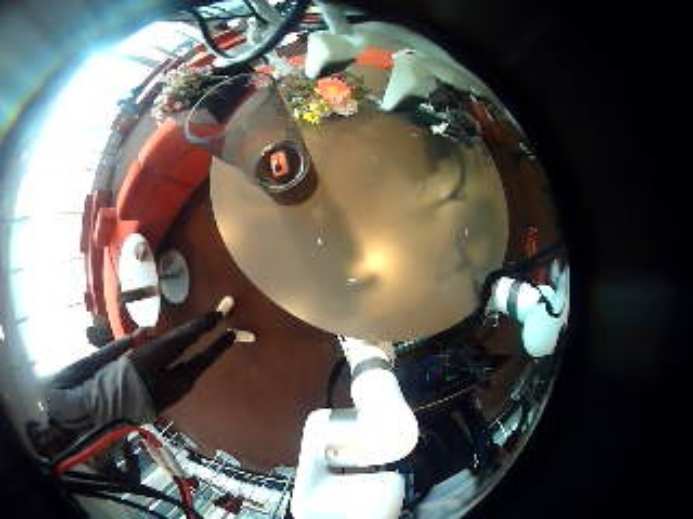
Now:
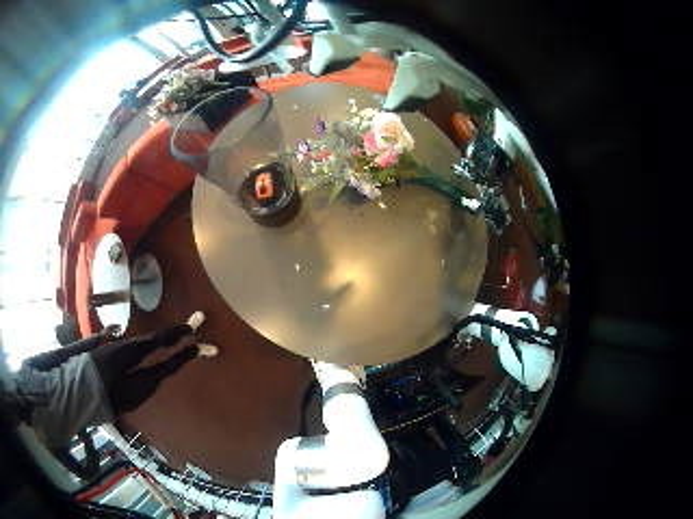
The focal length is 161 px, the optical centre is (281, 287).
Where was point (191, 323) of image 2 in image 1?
[221, 309]
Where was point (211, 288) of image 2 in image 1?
[236, 276]
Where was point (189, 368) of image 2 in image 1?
[225, 357]
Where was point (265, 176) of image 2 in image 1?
[279, 154]
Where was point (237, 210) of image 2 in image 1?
[255, 190]
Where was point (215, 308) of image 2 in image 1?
[244, 292]
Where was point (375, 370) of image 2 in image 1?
[403, 348]
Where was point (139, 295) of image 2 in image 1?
[167, 289]
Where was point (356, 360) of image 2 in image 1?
[383, 333]
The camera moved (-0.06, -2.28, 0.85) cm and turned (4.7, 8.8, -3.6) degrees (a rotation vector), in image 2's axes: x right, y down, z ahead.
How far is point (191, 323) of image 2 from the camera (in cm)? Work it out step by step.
Match in image 1: (221, 309)
Lens distortion: too large to triangulate
Depth by eye ~ 116.5 cm
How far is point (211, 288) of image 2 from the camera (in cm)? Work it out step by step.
Match in image 1: (236, 276)
Lens distortion: small
With the camera's turn undone = (236, 276) rotated by (-4.7, -8.8, 3.6) degrees = (209, 285)
Disparity in y = 285 - 288 = -3 px, too small to triangulate
Depth by eye ~ 126.1 cm
